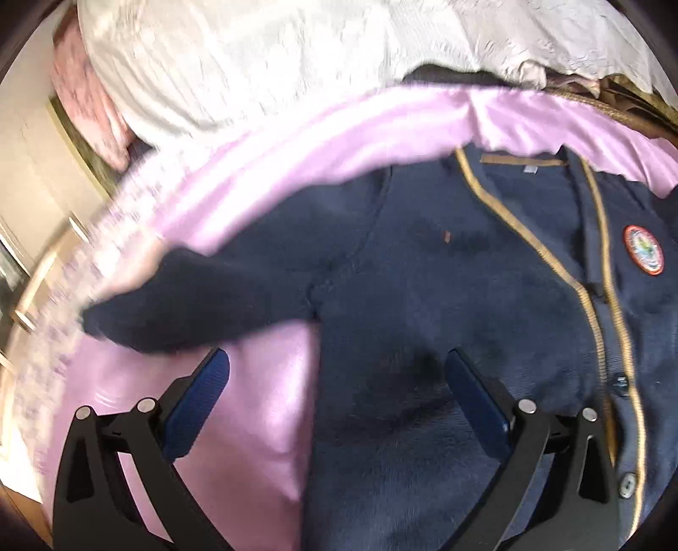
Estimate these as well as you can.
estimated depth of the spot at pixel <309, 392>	11.7 cm.
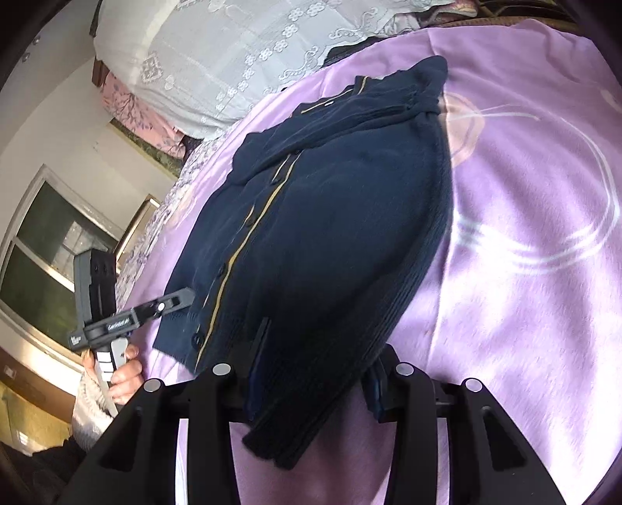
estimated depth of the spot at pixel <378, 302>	11.4 cm.
